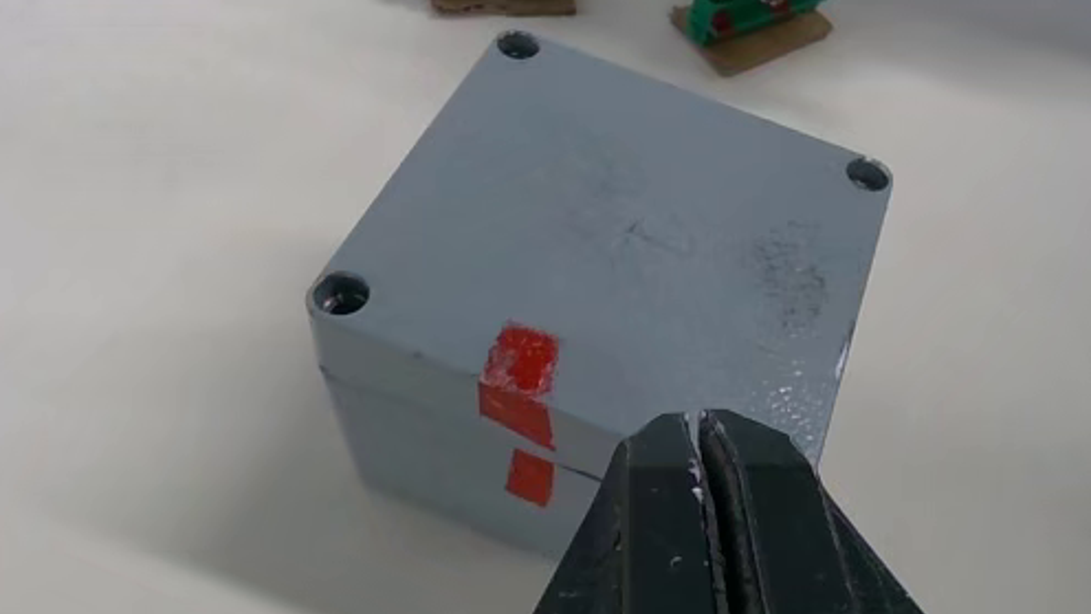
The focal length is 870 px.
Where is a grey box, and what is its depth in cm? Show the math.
Pixel: (599, 251)
Endpoints: (357, 228), (832, 402)
Apparent size = sqrt((832 - 357)^2 + (402 - 228)^2) = 506 px
Actual size: about 7.4 cm
Depth = focal length * actual size / apparent size = 870 * 7.4 / 506 = 12.7 cm
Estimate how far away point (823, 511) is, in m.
0.074
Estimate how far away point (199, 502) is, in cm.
15.6
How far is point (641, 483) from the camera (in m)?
0.075
